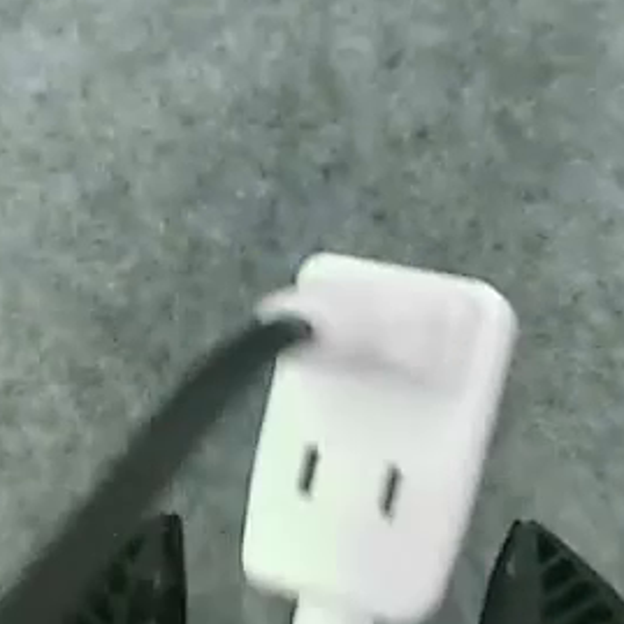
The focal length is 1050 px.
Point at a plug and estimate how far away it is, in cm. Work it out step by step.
Position in the image: (383, 409)
Edges: (258, 441), (479, 481)
Size in pixels = √((479 - 258)² + (481 - 441)²) = 225 px
True size ≈ 3.0 cm
Distance = focal length · true size / size in pixels = 1050 · 3.0 / 225 = 14.0 cm
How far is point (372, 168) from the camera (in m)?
0.17
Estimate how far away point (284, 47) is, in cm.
16.8
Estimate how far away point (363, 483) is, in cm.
13.8
